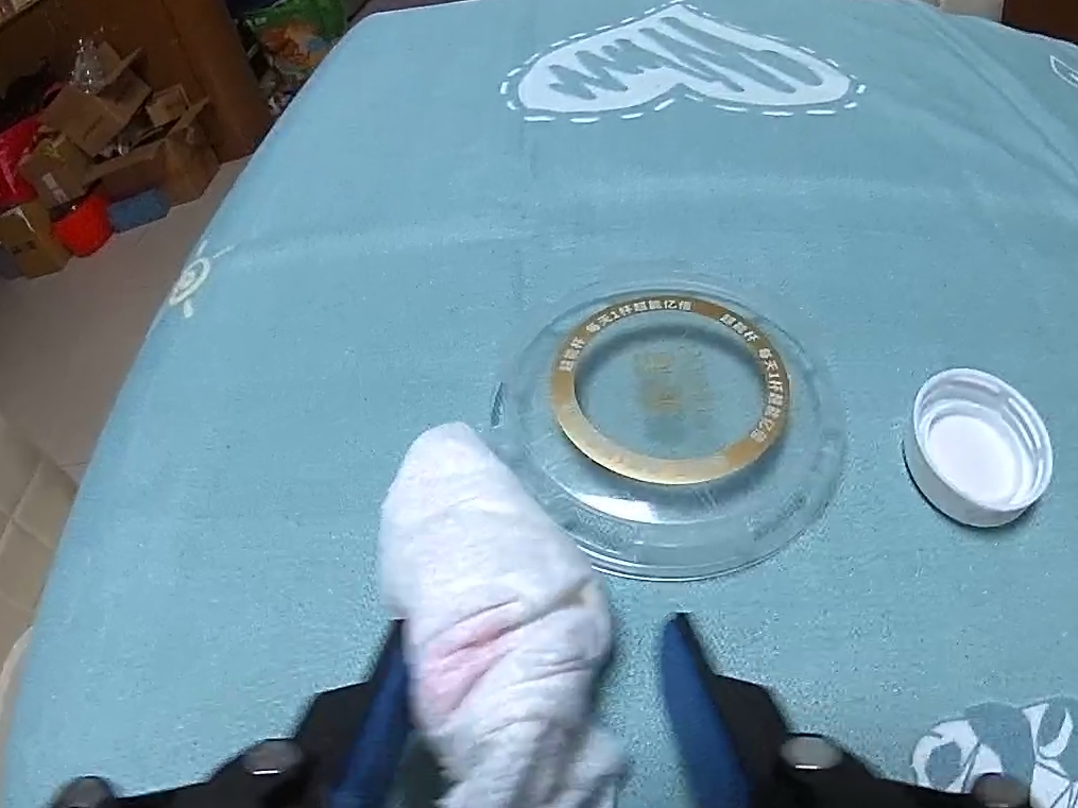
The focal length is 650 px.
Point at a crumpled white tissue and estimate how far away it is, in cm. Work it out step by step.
Position in the image: (499, 637)
Edges: (404, 656), (609, 602)
Span in the image = √((609 - 404)² + (656 - 602)²) = 212 px
Real span ≈ 3.8 cm
Depth = focal length × real span / span in the image = 650 × 3.8 / 212 = 11.7 cm
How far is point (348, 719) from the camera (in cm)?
8.7
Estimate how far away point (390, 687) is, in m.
0.099
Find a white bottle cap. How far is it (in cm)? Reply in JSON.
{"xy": [981, 446], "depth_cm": 13.4}
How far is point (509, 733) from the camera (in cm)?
9.9
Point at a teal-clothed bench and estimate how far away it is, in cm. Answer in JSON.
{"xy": [753, 189], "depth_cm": 20.0}
